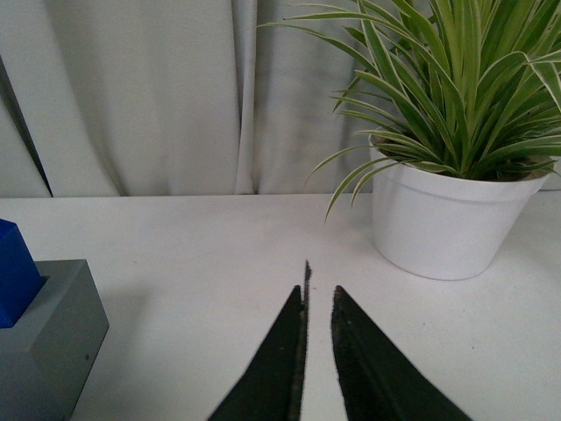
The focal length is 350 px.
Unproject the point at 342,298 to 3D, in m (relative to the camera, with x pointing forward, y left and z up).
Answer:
(0.092, -0.016, -0.022)

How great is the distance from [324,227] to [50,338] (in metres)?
0.340

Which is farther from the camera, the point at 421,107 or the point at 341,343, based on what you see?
the point at 421,107

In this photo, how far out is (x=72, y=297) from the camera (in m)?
0.267

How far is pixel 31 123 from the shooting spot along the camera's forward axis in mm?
477

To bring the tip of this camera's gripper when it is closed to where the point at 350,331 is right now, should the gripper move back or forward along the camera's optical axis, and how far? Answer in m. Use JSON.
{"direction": "back", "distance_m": 0.023}

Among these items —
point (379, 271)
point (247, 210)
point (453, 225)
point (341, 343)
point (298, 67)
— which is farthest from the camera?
point (247, 210)

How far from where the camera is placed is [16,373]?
0.224m

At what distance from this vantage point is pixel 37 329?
230mm

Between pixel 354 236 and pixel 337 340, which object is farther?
pixel 354 236

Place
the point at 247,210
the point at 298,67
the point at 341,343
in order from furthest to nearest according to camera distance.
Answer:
the point at 247,210
the point at 298,67
the point at 341,343

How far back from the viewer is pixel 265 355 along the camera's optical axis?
0.229 ft

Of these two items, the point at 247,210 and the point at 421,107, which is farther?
the point at 247,210

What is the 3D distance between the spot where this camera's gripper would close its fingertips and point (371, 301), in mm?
288

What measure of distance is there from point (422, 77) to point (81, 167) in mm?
484

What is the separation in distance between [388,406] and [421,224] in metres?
0.323

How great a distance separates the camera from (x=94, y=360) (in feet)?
0.980

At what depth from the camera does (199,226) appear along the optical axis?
48.9cm

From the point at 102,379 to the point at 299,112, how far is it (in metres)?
0.388

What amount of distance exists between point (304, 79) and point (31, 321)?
39.4 centimetres

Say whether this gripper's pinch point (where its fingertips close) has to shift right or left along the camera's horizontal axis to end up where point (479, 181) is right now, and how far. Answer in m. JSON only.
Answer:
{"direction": "right", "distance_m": 0.163}

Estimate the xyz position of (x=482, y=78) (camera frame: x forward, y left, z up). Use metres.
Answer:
(0.282, -0.164, 0.111)

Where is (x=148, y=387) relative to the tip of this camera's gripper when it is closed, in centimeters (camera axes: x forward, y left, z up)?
(17.8, 11.4, -11.6)

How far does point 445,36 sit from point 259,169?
0.319 m

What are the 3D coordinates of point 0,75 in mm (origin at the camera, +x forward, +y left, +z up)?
(451, 365, 181)

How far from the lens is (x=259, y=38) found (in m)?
0.430

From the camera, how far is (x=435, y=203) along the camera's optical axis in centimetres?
33.3
